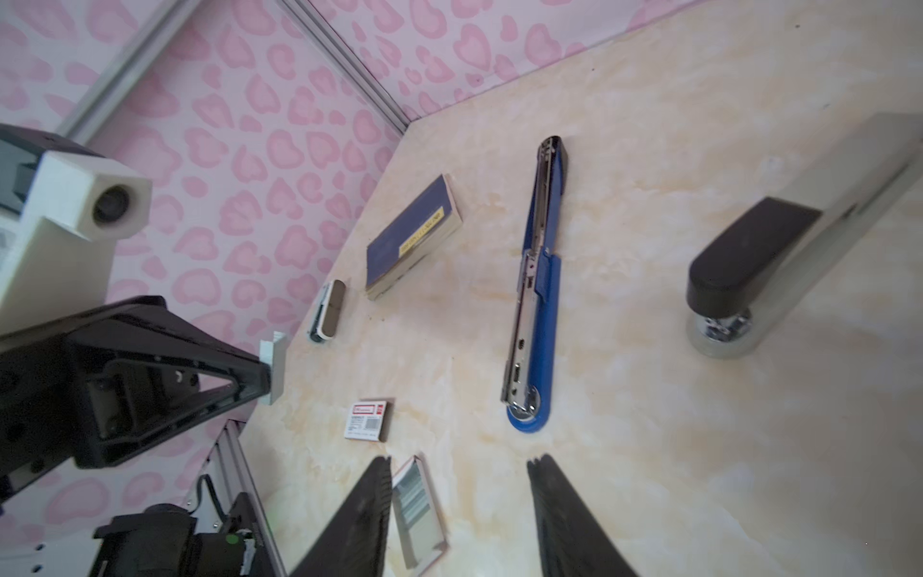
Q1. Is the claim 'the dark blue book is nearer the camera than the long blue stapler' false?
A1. yes

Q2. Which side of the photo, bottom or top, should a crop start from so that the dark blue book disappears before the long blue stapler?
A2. top

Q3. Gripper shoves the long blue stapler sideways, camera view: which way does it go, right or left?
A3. right

